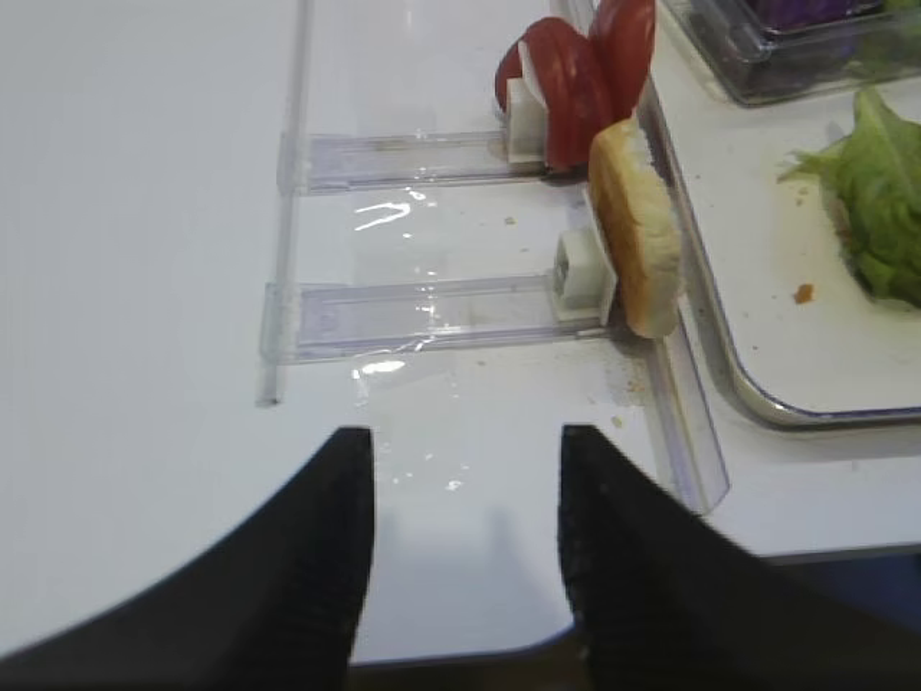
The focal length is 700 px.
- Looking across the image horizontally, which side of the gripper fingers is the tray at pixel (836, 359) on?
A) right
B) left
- A
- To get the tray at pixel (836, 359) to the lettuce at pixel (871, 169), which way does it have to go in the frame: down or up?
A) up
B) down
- A
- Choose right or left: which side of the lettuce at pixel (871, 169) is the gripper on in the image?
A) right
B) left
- B
